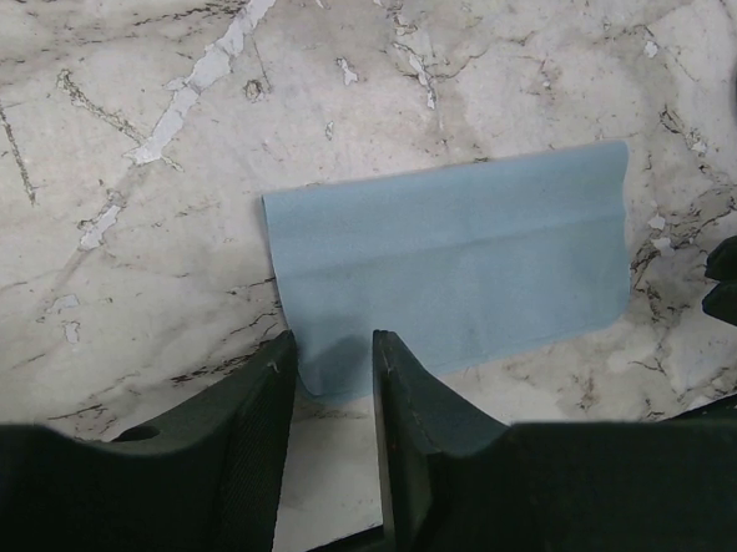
(1) How far in front of the end effector tip, along its axis, is the light blue cloth near (490, 261)?
A. 63 millimeters
B. 34 millimeters
C. 116 millimeters
Solution: B.
(2) right of the claw: the light blue cloth near (490, 261)?
A. Yes
B. No
Solution: A.
